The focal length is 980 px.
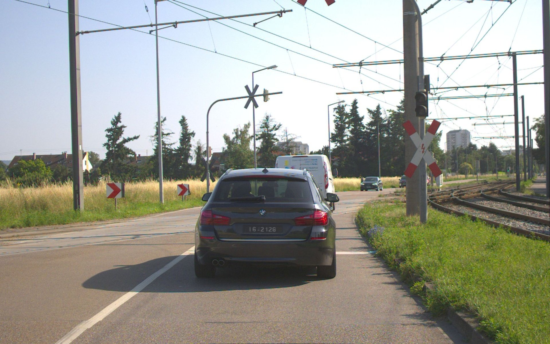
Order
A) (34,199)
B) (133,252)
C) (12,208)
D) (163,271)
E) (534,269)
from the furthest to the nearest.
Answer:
(34,199) > (12,208) > (133,252) > (163,271) > (534,269)

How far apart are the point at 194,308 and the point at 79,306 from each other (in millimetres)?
1229

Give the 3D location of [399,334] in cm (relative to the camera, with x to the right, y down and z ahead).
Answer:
(113, 148, 880)

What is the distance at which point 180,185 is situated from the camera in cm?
4910

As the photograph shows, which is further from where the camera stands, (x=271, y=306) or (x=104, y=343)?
(x=271, y=306)

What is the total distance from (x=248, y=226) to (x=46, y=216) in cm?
1676

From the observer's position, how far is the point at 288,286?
40.1 ft

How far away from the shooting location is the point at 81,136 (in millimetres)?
30681

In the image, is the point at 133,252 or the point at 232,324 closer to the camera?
the point at 232,324

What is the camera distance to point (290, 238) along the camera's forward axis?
38.7 feet

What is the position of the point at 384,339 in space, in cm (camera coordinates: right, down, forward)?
(97, 148, 854)

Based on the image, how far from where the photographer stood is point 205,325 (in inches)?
367

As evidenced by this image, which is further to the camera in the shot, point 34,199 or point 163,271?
point 34,199

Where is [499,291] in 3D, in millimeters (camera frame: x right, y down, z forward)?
(2211, 1198, 9587)

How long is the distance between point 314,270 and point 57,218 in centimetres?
1678

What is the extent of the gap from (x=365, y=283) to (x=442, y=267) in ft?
3.61

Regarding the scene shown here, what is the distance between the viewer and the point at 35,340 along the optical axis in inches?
330

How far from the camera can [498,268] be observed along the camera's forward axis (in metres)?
11.7

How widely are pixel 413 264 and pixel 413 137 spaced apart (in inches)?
465

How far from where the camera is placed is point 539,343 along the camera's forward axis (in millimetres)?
7023

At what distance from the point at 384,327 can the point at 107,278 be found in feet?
16.4

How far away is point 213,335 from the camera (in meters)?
8.67

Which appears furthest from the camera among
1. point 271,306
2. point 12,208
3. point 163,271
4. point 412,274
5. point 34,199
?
point 34,199
